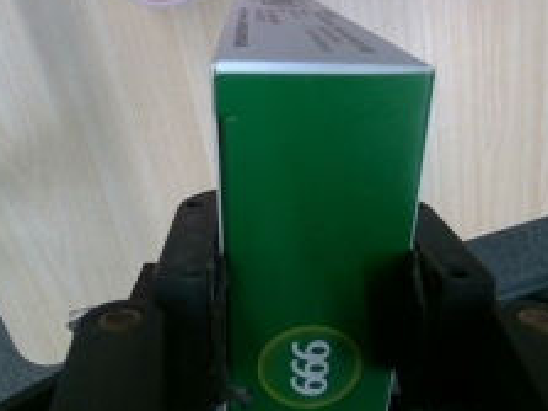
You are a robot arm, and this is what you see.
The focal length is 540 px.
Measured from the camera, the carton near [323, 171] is 0.08 metres away.
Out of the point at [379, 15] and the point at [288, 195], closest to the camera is the point at [288, 195].
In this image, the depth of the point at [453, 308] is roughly 0.08 metres.
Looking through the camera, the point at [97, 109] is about 0.37 metres away.
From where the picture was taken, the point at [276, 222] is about 0.08 metres away.
